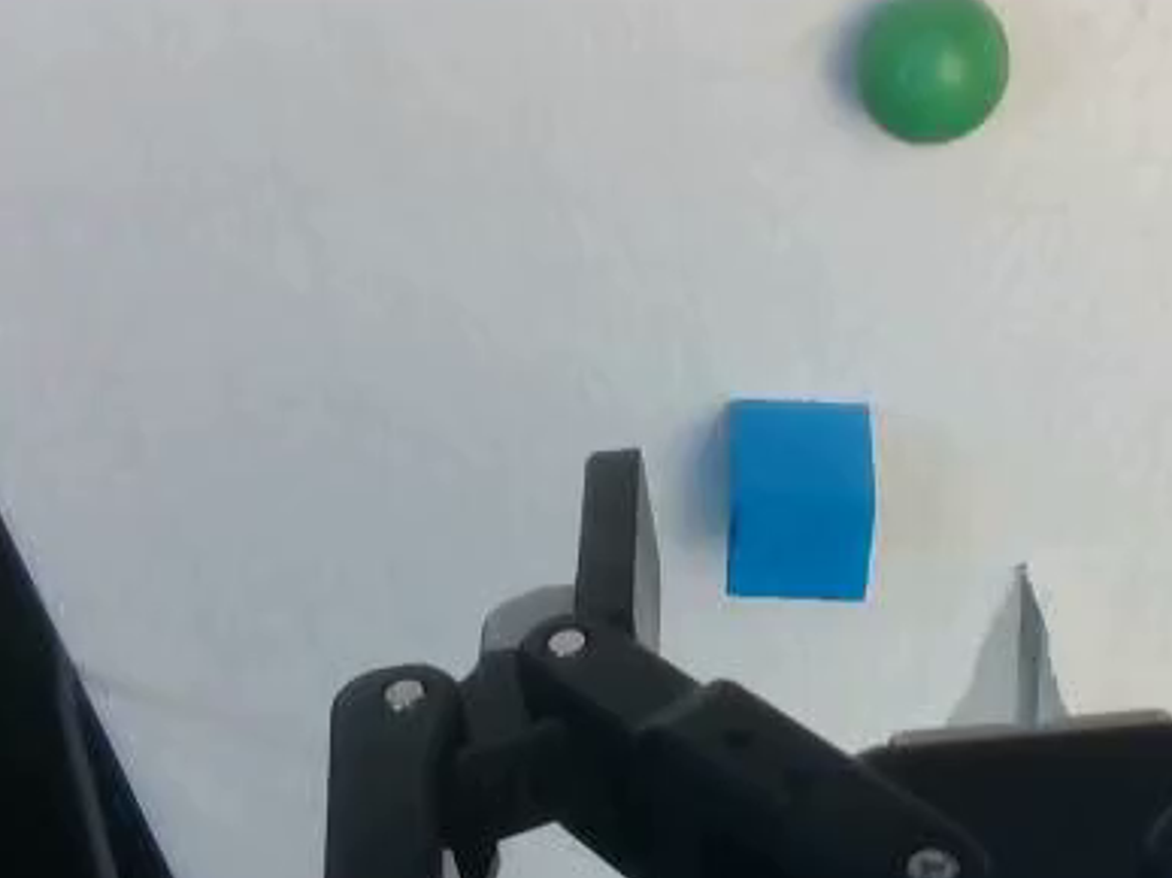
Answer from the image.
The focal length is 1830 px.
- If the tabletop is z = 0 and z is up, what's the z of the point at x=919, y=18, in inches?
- around 1.1 in
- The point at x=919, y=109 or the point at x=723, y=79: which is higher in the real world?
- the point at x=919, y=109
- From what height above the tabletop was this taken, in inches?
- around 20.6 in
